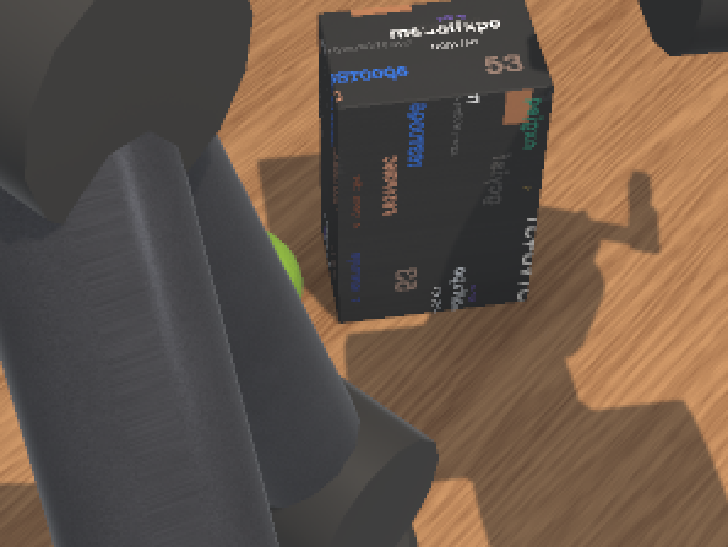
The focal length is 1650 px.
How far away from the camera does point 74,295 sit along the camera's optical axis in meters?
0.396

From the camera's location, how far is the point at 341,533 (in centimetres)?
64.3

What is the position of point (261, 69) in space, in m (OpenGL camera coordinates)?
(-0.062, 0.123, -0.992)

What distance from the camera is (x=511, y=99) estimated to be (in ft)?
2.488

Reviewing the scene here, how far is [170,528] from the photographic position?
0.415 m

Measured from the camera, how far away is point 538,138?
78.1 cm

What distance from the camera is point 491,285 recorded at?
0.862 meters

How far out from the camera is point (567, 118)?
38.06 inches

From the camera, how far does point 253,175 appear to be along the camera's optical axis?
935 mm
